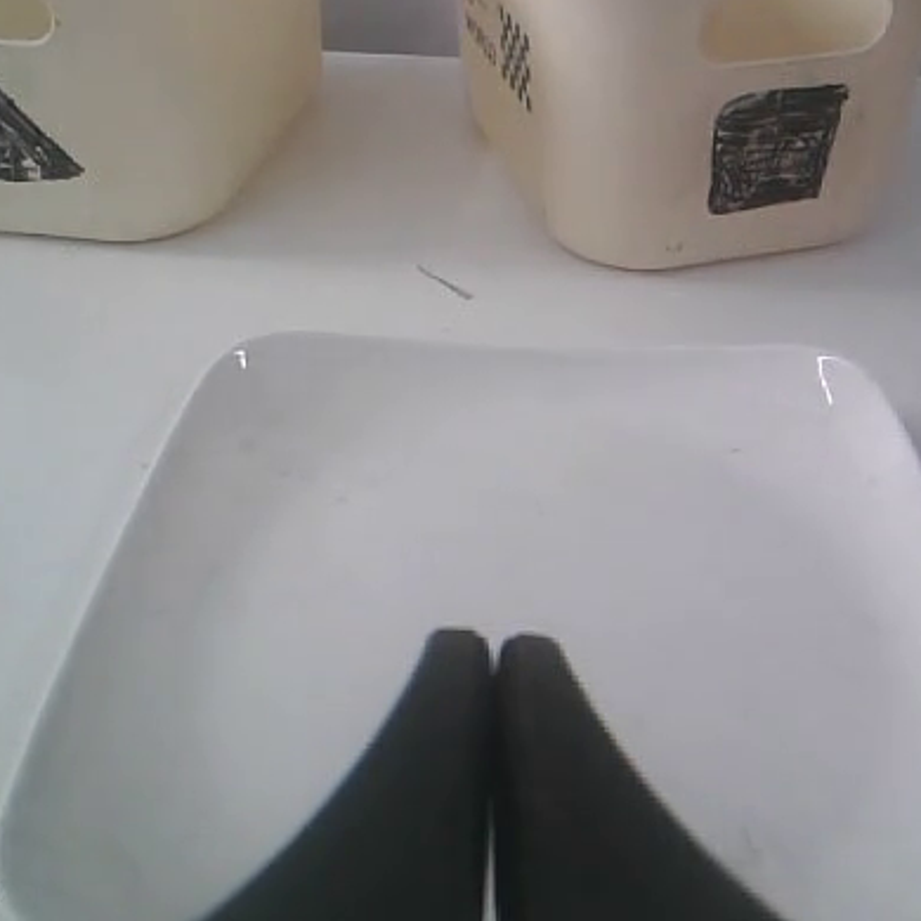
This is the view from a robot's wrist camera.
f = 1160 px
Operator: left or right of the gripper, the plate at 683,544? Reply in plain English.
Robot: To reach the plate at 683,544, the hand has to go right.
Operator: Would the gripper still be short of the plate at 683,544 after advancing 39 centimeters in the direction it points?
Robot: no
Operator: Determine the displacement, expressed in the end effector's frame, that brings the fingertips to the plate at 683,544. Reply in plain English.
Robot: Using the gripper's own axes, the move from the fingertips to the plate at 683,544 is 6.4 centimeters to the right, 10.1 centimeters down and 23.2 centimeters forward.
